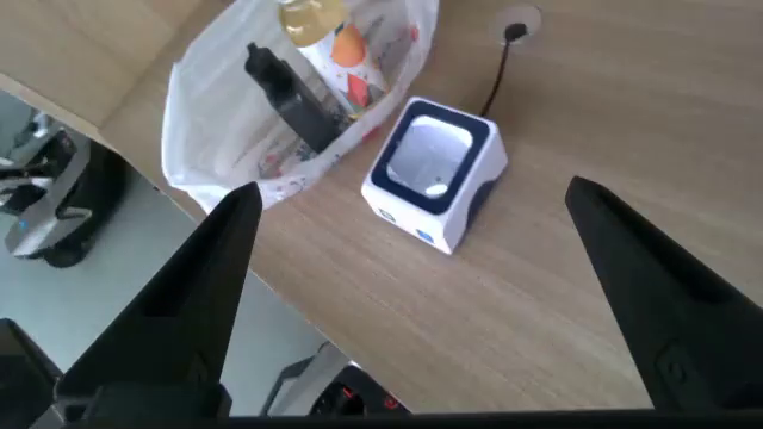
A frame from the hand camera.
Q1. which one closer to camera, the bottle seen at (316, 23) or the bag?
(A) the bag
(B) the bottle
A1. B

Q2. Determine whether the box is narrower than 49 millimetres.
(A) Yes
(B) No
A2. B

